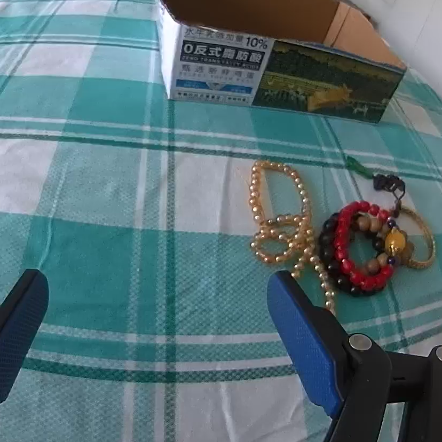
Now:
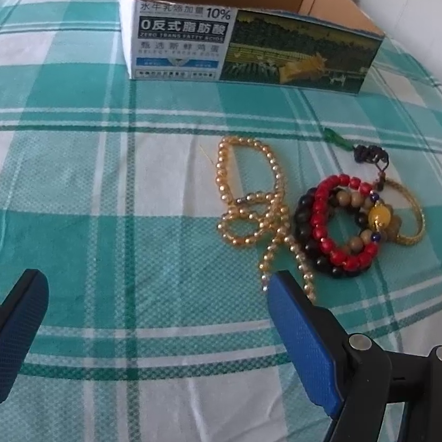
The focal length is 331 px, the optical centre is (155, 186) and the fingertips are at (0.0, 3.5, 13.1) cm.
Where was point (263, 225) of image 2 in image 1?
[292, 245]
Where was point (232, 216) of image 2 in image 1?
[264, 235]
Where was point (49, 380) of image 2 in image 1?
[91, 381]
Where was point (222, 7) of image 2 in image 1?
[261, 37]
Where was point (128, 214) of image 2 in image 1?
[169, 229]
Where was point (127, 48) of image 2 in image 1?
[167, 69]
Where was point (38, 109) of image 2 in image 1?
[80, 122]
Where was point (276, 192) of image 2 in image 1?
[303, 215]
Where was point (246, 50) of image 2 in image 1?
[279, 78]
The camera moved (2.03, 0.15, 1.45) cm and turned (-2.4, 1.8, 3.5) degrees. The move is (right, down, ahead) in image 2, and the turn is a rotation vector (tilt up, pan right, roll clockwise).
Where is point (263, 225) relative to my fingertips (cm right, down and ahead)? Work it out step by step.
Match in image 1: (292, 245)
Lens distortion: too large to triangulate
Depth: about 19.6 cm
Right of the camera: about 6.7 cm
Down from the camera: about 2.4 cm
From the fingertips = (right, down, depth) - fingertips = (6.7, 2.4, 19.6) - (0.0, 3.5, 13.1) = (6.7, -1.1, 6.5) cm
Between the fingers? no
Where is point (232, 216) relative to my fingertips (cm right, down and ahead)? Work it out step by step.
Match in image 1: (264, 235)
Lens distortion: too large to triangulate
Depth: about 20.7 cm
Right of the camera = (x - centre x) * depth / focal length = (232 - 155) * 20.7 / 331 = 4.8 cm
Down from the camera = (y - centre y) * depth / focal length = (216 - 186) * 20.7 / 331 = 1.9 cm
From the fingertips = (right, down, depth) - fingertips = (4.8, 1.9, 20.7) - (0.0, 3.5, 13.1) = (4.8, -1.6, 7.6) cm
Between the fingers? no
